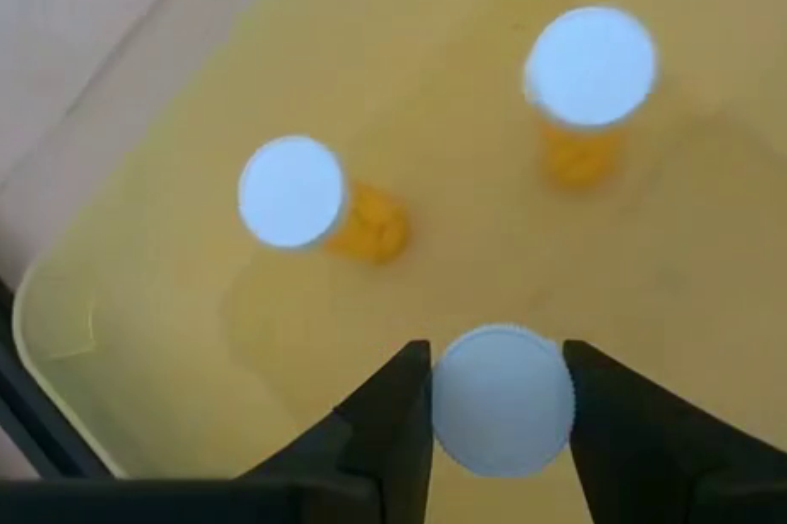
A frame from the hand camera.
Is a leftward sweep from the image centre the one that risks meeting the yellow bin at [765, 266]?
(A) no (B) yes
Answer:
A
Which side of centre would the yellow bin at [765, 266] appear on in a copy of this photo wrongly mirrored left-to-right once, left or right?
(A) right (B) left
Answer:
B
